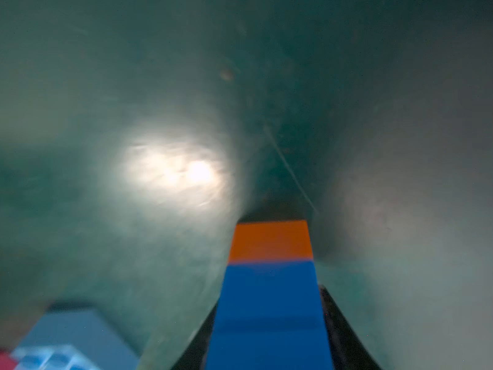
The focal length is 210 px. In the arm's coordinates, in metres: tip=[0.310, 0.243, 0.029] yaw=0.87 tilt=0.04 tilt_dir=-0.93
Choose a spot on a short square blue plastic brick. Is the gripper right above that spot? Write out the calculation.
Short square blue plastic brick: pixel (71, 341)
Spot straight below the gripper: (270, 266)
Gap right in the picture ≈ -0.112 m
Gap up in the picture ≈ -0.039 m
Picture right, in the arm's axes = (cos(yaw), sin(yaw)) = (cos(0.87), sin(0.87)) = (0.645, 0.764)
Picture up, in the arm's axes = (-sin(yaw), cos(yaw)) = (-0.764, 0.645)
Move = gap right × picture right + gap up × picture up = -0.112 × (0.645, 0.764) + (-0.039) × (-0.764, 0.645) = (-0.042, -0.111) m
New position = tip + move = (0.310, 0.243) + (-0.042, -0.111) = (0.268, 0.132) m
Distance to move = √((-0.042)² + (-0.111)²) = 0.119 m
Lined up (within 0.02 m)? 0.119 ≥ 0.02, so no
